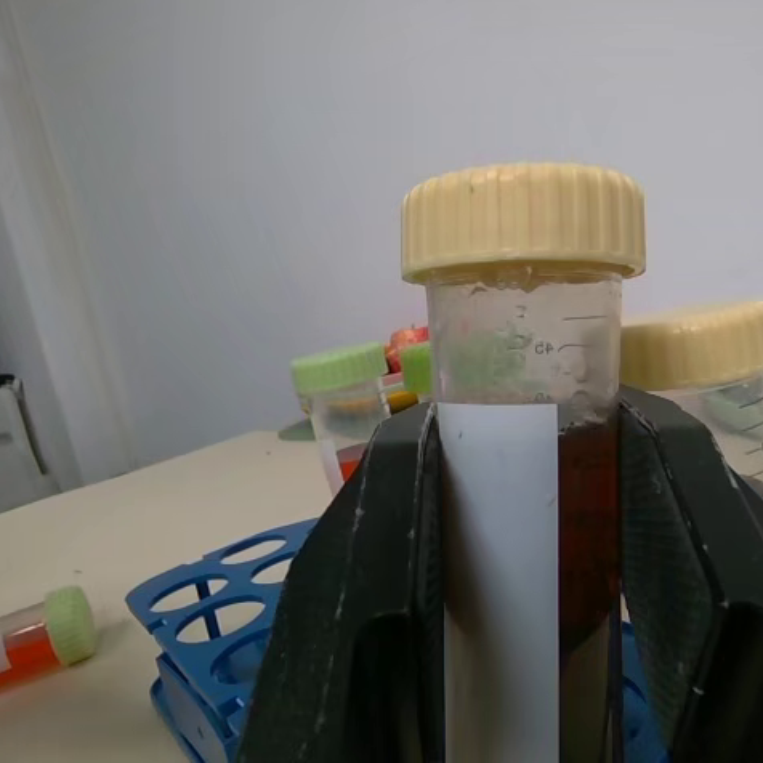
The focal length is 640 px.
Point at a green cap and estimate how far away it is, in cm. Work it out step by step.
Location: (337, 369)
Edges: (294, 379), (385, 358)
Size in the image = √((385 − 294)² + (379 − 358)²) = 93 px
Real size ≈ 3.4 cm
Depth = focal length × real size / size in the image = 640 × 3.4 / 93 = 23.4 cm
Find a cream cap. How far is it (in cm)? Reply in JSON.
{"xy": [540, 213], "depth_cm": 7.1}
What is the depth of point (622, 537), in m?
0.081
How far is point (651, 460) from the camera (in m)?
0.071
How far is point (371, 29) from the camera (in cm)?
76.7
